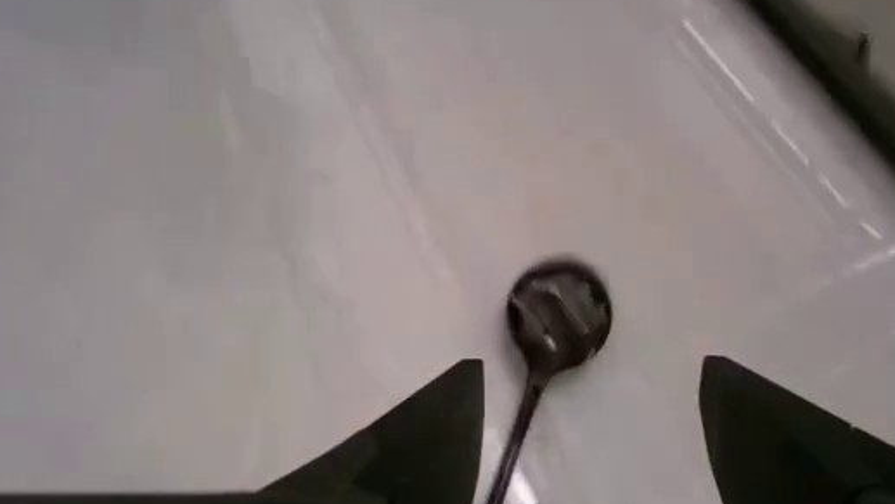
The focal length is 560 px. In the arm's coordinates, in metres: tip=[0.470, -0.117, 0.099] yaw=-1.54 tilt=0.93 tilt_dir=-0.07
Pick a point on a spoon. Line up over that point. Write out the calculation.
Spoon: at (558, 302)
Spot straight below the gripper: (522, 496)
Offset right in the image: about 0.012 m
Offset up in the image: about 0.072 m
Image right, in the arm's axes = (cos(yaw), sin(yaw)) = (cos(-1.54), sin(-1.54)) = (0.031, -1.000)
Image up, in the arm's axes = (-sin(yaw), cos(yaw)) = (1.000, 0.031)
Move = offset right * image right + offset up * image up = 0.012 * (0.031, -1.000) + 0.072 * (1.000, 0.031) = (0.072, -0.010) m
Target = tip + move = (0.470, -0.117) + (0.072, -0.010) = (0.542, -0.127) m
Distance to move = sqrt(0.072^2 + (-0.010)^2) = 0.073 m
Lined up already (within 0.02 m)? 0.073 >= 0.02, so no
